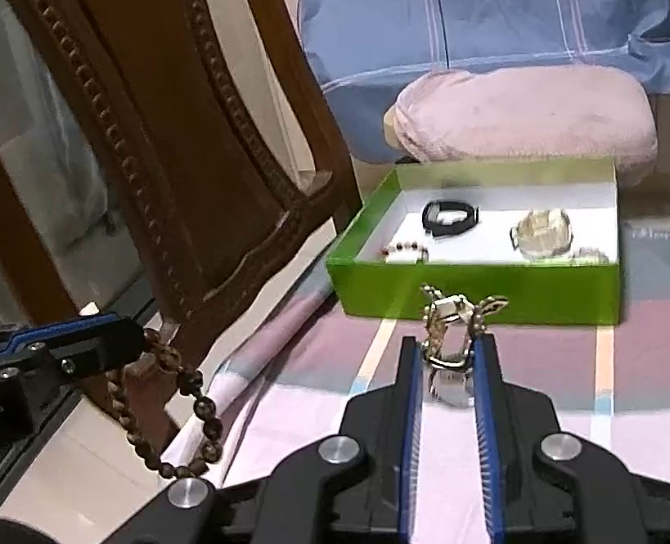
> Tell me how far into the scene the carved wooden chair at [74, 38] sits, measured from the camera.
13.1 inches.
> does the point at [407, 515] sit closer to the lens than the point at [254, 96] does
True or false?
True.
> Report the point-to-point distance between the carved wooden chair at [74, 38] and the point at [564, 419].
19.1 inches.
> does the camera sit more than 8 inches from the point at [564, 419]
True or false?
True.
> depth of the point at [217, 351]
20.0 inches.
> The point at [77, 285] — depth?
60.1 inches.
> I need to know: is the point at [81, 72] over 8 inches from the camera? True or false?
True.
